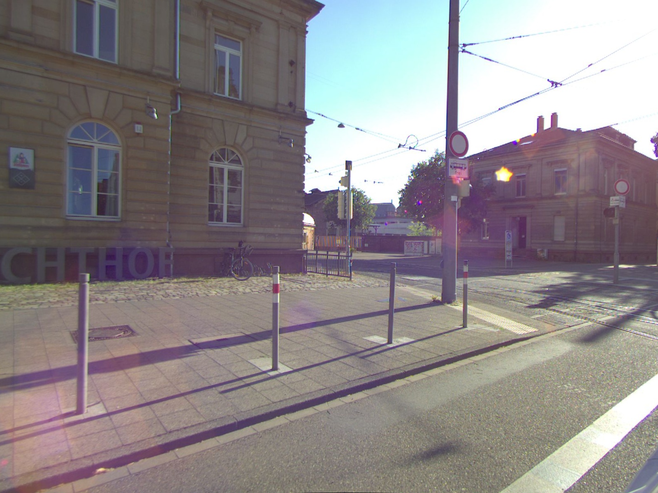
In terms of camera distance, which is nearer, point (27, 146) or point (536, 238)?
point (27, 146)

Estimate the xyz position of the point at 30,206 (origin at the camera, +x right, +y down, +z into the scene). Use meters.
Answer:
(-7.69, -0.99, 10.89)

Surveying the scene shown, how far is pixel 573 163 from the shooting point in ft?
109

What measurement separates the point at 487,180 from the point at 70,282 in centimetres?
3738

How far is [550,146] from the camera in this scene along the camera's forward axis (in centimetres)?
3452

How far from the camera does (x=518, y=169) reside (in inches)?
1458

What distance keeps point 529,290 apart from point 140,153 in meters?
12.2

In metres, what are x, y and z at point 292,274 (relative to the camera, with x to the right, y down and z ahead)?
(-1.37, 1.00, 15.52)

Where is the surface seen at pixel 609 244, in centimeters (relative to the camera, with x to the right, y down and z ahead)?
(2332, -14, 3294)

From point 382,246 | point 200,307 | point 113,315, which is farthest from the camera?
point 382,246

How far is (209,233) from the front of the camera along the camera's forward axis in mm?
14092

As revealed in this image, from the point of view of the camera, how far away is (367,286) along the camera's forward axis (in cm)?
1198

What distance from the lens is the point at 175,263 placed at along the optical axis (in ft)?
44.1

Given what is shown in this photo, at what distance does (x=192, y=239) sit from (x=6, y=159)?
202 inches

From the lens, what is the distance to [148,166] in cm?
1248

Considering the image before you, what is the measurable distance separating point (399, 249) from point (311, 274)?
33.8m

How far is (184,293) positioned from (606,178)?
35.7 metres

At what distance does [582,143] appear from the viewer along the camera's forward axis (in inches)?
1278

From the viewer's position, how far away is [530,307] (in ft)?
29.3

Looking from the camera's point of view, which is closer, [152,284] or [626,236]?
[152,284]

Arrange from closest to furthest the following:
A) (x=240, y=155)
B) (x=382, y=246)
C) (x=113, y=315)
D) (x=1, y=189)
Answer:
(x=113, y=315) → (x=1, y=189) → (x=240, y=155) → (x=382, y=246)

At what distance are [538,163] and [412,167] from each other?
36.6ft

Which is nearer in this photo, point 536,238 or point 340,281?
point 340,281
